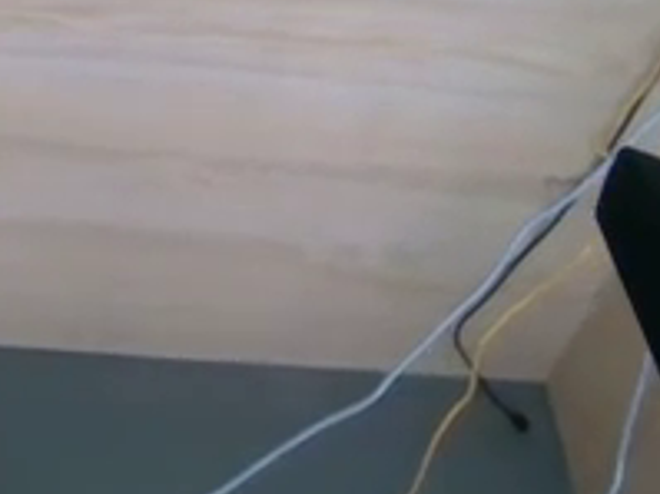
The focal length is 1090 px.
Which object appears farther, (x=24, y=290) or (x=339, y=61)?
(x=24, y=290)

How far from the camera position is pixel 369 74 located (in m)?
1.06

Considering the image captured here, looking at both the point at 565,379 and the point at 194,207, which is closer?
the point at 194,207

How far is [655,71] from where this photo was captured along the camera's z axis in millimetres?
1096

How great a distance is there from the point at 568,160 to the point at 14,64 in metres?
0.55

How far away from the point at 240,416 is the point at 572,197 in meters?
0.43

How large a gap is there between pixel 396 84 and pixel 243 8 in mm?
169

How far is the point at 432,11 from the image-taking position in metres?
1.01

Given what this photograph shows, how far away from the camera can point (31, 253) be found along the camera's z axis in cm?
117.2

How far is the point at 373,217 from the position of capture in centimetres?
119.3

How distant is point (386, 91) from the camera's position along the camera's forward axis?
1.07m

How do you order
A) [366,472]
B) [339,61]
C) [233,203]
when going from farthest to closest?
[366,472]
[233,203]
[339,61]

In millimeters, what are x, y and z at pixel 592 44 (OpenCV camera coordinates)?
(227, -181, 1064)

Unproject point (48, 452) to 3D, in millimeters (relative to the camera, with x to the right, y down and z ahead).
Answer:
(-310, 229, 1209)

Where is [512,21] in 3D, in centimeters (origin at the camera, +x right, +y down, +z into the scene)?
(15.5, -19.8, 103.3)

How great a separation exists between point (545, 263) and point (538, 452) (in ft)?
0.78

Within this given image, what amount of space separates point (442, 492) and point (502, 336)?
0.19 metres

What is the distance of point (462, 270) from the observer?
126.8 cm

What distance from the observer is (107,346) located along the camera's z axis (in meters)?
1.30

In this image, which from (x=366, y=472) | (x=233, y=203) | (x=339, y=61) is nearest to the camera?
(x=339, y=61)

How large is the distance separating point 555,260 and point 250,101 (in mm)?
397

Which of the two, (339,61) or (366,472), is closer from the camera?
(339,61)

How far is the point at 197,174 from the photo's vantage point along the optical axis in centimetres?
111.8
